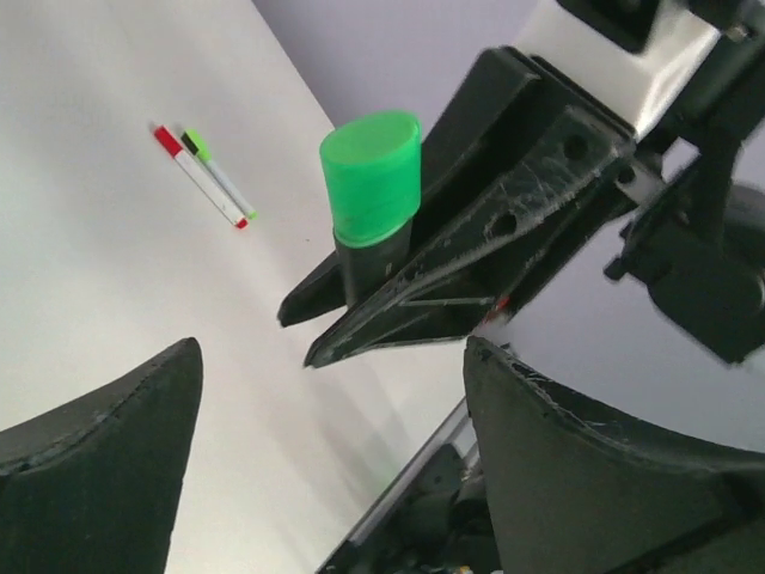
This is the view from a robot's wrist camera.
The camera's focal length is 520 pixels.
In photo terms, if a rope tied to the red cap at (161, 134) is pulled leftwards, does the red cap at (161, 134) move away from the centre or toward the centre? away from the centre
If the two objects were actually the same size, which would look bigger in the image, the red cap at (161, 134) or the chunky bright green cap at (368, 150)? the chunky bright green cap
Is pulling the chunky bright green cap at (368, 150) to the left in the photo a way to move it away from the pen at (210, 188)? no
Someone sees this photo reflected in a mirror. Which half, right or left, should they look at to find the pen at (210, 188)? right
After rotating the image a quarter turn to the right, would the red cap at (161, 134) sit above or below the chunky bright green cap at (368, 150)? above
